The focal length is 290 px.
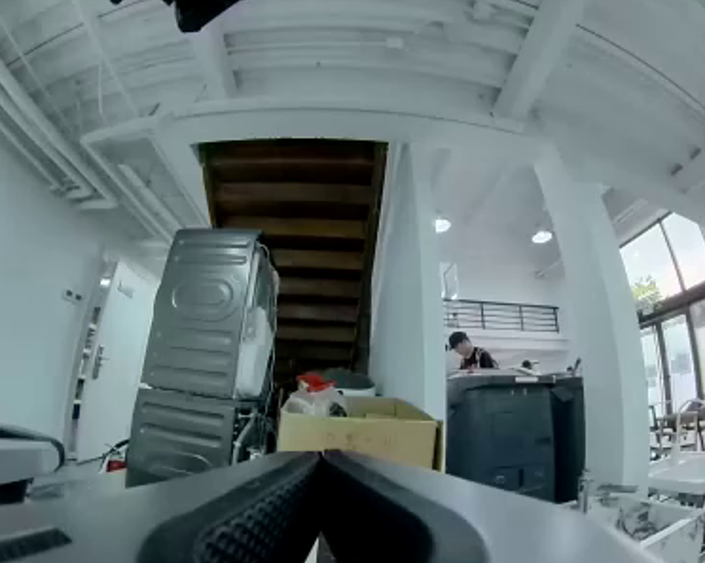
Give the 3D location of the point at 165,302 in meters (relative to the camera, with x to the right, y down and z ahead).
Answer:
(-0.919, 0.089, 1.246)

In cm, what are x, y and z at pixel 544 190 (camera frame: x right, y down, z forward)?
(120.8, -58.6, 162.5)

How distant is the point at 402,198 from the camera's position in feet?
6.081

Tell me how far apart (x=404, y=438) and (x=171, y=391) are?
102.1 cm

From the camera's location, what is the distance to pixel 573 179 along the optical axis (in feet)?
4.619

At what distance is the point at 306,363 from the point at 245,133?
2207 millimetres

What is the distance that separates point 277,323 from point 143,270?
1.802 metres

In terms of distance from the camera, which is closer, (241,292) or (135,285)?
(241,292)

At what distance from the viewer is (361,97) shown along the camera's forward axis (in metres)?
1.502

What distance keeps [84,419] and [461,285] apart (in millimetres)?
5999

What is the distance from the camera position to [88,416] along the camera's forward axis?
1.881 m

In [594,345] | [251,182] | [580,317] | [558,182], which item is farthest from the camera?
[251,182]

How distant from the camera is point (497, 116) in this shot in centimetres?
154.6

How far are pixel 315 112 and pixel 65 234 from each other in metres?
2.375

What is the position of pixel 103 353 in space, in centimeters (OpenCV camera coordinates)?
(-247.2, 67.2, 219.7)

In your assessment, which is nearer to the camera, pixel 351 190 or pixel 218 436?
pixel 218 436

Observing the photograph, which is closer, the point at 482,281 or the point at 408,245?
the point at 408,245

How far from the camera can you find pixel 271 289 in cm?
169.0

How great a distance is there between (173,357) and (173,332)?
12.0 centimetres

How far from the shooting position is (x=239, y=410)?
3.683ft

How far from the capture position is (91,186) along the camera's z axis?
5.931 ft

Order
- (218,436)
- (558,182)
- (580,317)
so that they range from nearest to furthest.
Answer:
(218,436) < (580,317) < (558,182)

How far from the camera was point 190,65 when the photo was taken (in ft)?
4.504
